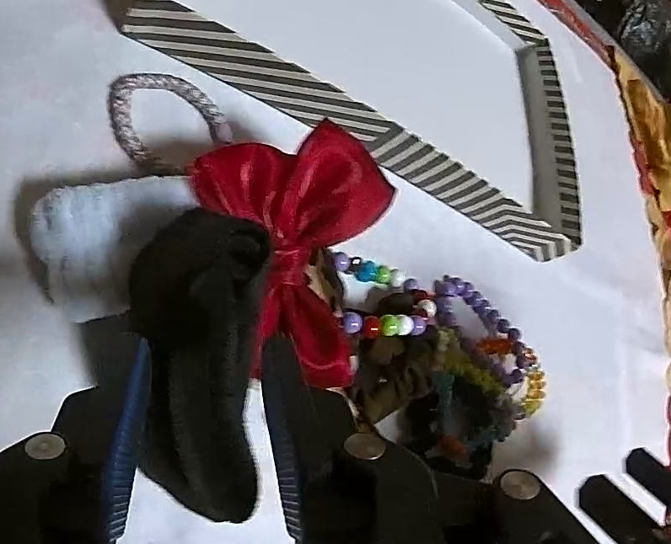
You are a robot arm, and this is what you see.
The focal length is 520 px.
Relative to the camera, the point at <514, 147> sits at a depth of 397 mm.
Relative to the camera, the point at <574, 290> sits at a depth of 401 mm.
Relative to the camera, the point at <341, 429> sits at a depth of 90 mm.
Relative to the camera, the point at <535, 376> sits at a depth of 335 mm.
